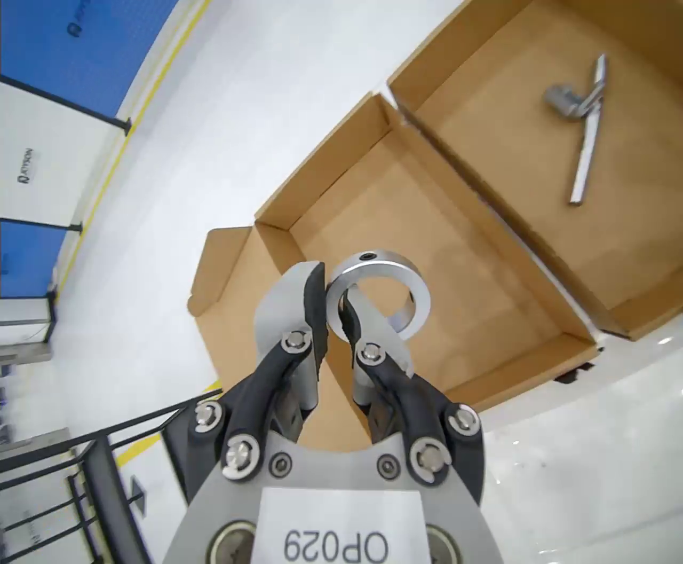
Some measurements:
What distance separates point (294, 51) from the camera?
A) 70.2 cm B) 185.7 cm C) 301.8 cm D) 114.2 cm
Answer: D
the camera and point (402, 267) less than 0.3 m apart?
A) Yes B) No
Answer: A
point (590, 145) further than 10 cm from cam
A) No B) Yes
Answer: B
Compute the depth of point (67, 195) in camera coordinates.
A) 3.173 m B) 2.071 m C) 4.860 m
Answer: B
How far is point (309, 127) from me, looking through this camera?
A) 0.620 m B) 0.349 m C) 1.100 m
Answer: C
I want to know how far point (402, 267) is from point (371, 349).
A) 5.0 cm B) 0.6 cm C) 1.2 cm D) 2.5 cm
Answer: A
